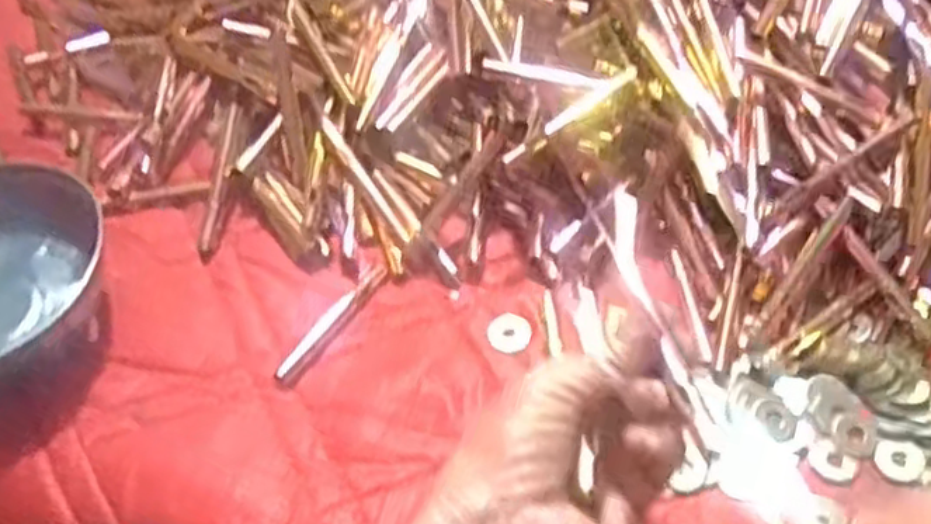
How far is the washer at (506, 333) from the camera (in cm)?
50.8
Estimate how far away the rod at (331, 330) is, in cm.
51.4
